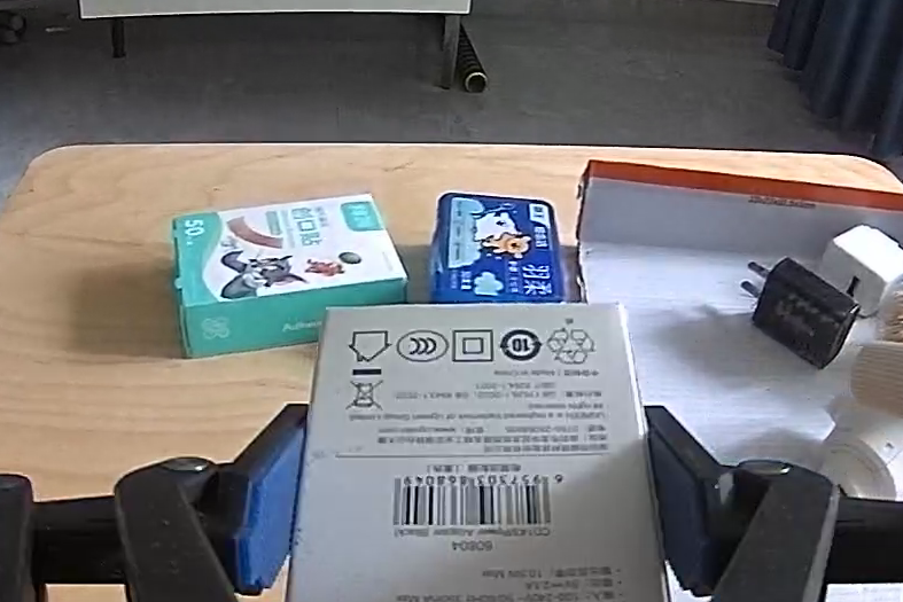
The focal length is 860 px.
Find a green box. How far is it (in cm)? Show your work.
Pixel: (282, 268)
Opposite edges: (175, 288), (399, 261)
Apparent span = sqrt((399 - 175)^2 + (288 - 261)^2) = 226 px
True span ≈ 9.7 cm
Distance from the camera = focal length * true span / apparent span = 860 * 9.7 / 226 = 36.9 cm
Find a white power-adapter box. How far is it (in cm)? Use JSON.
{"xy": [477, 469], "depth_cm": 12.2}
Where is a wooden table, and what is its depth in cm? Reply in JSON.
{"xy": [59, 366], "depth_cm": 33.7}
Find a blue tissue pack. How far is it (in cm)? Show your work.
Pixel: (506, 251)
Opposite edges: (430, 247), (561, 247)
Apparent span = 561 - 430 = 131 px
True span ≈ 5.9 cm
Distance from the camera = focal length * true span / apparent span = 860 * 5.9 / 131 = 38.7 cm
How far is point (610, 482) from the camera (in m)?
0.120
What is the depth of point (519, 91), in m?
1.453
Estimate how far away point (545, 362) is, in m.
0.137
